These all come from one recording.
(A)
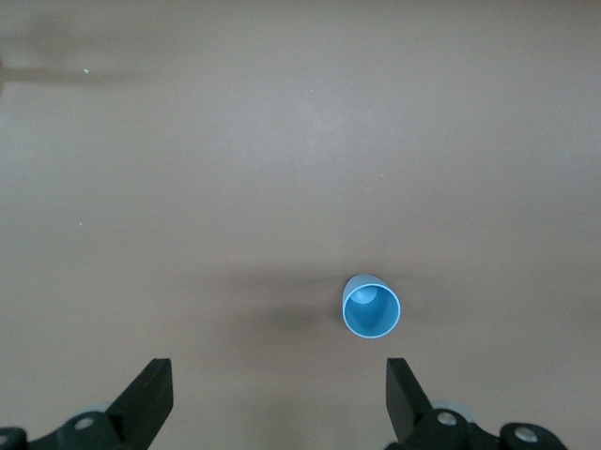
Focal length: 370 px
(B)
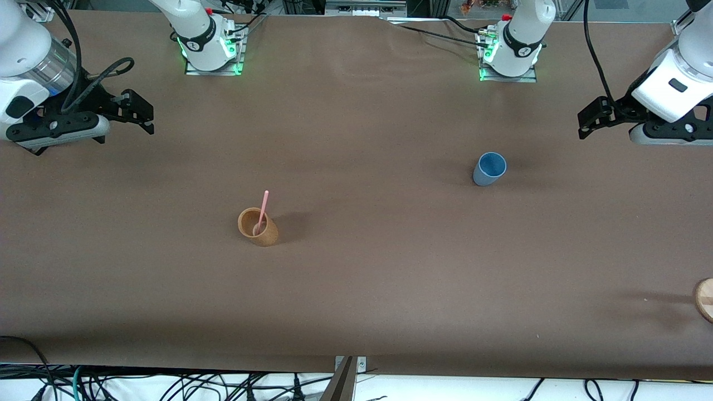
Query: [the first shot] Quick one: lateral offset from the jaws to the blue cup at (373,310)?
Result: 11.9 centimeters to the right.
